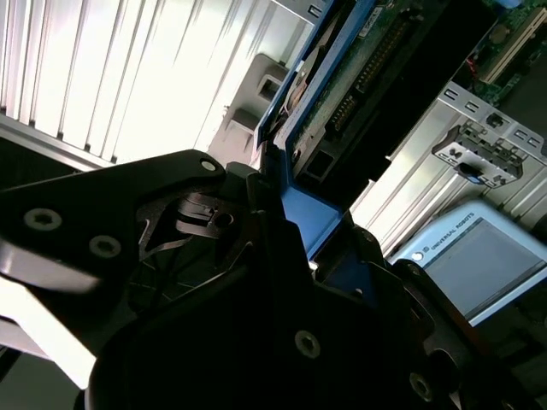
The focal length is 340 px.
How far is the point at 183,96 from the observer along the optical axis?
0.453 m

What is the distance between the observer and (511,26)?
14.80 inches

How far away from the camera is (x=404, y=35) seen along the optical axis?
4.21 inches

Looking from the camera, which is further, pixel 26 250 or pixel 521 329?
pixel 521 329

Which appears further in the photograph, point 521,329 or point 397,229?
point 521,329

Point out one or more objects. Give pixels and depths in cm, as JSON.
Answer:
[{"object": "teach pendant", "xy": [479, 257], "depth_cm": 53.7}, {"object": "bracket", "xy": [479, 154], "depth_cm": 33.6}]

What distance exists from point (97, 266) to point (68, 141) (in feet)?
1.683

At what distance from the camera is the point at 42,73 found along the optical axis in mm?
443

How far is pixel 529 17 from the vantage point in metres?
0.369

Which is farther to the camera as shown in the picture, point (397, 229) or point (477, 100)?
point (397, 229)

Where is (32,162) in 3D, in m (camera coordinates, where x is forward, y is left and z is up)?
(1.429, 1.027, 0.173)

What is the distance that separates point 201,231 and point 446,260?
1.747 ft

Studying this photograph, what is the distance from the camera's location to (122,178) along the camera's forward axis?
0.087m

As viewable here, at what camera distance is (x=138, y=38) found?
41.7 centimetres

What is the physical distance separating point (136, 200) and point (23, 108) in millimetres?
516

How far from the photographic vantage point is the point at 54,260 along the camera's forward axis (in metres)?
0.062

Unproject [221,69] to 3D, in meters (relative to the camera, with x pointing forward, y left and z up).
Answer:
(0.433, 0.065, 0.172)

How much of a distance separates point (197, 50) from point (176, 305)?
0.418 m
